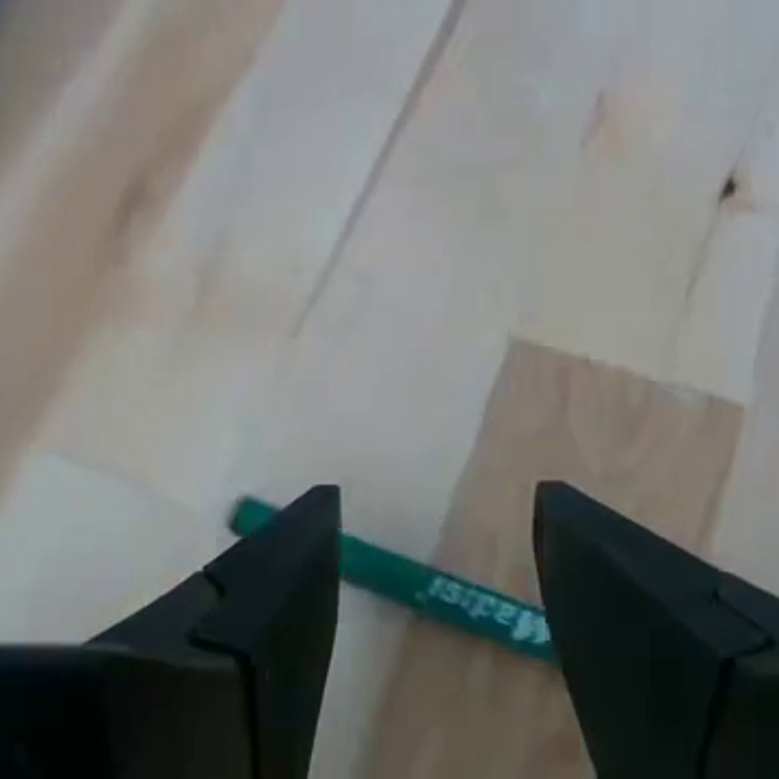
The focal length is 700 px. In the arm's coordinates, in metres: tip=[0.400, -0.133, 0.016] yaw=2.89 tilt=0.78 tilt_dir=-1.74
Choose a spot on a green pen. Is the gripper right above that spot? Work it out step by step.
Green pen: at (394, 583)
Spot straight below the gripper: (442, 551)
Gap right in the image ≈ -0.009 m
Gap up in the image ≈ -0.006 m
Image right, in the arm's axes = (cos(yaw), sin(yaw)) = (cos(2.89), sin(2.89)) = (-0.969, 0.249)
Image up, in the arm's axes = (-sin(yaw), cos(yaw)) = (-0.249, -0.969)
Move = gap right × image right + gap up × image up = -0.009 × (-0.969, 0.249) + (-0.006) × (-0.249, -0.969) = (0.010, 0.004) m
Target = tip + move = (0.400, -0.133) + (0.010, 0.004) = (0.410, -0.129) m
Length of the move = √(0.010² + 0.004²) = 0.011 m
Lined up (within 0.02 m)? 0.011 < 0.02, so yes
